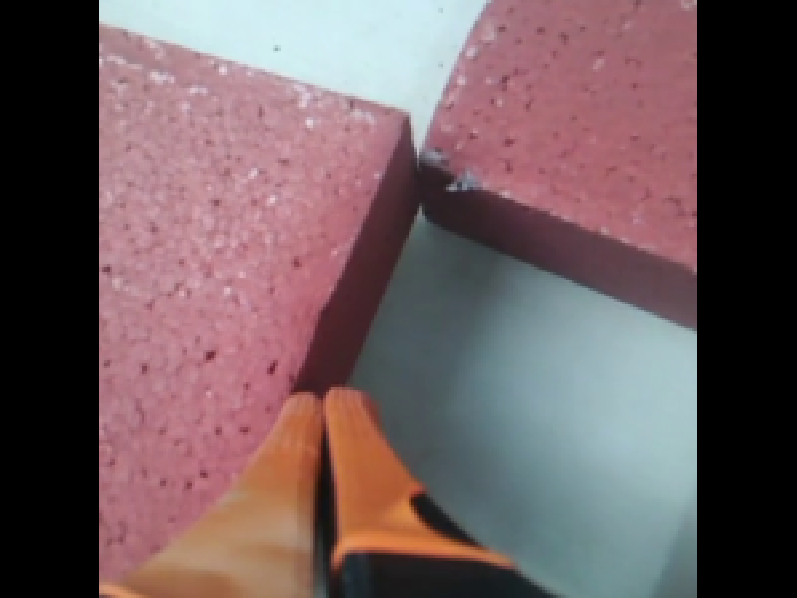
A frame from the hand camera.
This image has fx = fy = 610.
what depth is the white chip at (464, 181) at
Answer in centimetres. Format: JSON {"result_cm": 14.2}
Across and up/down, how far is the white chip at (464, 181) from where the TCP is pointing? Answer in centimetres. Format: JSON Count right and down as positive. {"right_cm": 3.2, "down_cm": -4.2}
